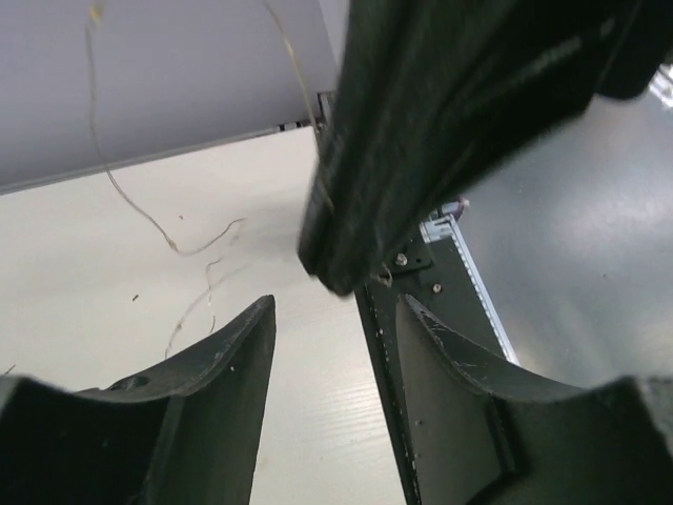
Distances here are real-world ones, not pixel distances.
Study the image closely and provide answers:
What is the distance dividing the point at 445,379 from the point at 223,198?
0.578 m

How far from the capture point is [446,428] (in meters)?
0.079

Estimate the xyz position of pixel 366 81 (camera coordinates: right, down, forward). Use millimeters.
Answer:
(4, -29, 68)

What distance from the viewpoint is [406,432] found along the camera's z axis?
0.387 metres

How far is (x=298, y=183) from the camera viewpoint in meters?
0.612

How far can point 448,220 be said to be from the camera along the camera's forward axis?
1.740 feet

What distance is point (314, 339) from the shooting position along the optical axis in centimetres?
45.9

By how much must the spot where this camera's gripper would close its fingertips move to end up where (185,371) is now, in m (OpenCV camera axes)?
(-0.029, 0.005, -0.068)

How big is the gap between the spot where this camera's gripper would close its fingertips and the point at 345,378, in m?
0.300

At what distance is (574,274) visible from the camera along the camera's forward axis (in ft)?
1.529

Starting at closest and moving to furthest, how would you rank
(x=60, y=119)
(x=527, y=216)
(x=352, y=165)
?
(x=352, y=165) < (x=527, y=216) < (x=60, y=119)

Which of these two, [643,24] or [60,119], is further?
[60,119]

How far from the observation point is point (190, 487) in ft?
0.231

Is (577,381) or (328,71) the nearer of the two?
(577,381)

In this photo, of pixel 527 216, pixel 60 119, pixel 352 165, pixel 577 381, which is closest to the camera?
pixel 352 165

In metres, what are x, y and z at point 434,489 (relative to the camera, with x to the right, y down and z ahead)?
(0.021, 0.052, 0.091)

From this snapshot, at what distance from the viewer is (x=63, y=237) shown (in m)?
0.606

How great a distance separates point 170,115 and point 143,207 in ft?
0.638

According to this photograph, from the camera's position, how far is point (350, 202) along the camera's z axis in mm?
75

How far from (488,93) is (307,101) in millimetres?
695

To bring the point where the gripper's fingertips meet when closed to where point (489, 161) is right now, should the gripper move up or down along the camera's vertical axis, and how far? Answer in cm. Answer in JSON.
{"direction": "up", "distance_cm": 4.0}

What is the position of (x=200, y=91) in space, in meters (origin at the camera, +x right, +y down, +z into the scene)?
(-0.236, -0.277, 0.689)

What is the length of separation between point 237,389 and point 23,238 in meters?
0.696

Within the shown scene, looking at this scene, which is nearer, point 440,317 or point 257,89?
point 440,317

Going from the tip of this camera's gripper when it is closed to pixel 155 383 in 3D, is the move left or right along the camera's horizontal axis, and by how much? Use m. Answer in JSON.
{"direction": "left", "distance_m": 0.031}

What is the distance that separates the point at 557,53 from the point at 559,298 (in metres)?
0.423

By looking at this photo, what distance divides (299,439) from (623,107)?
2.170 feet
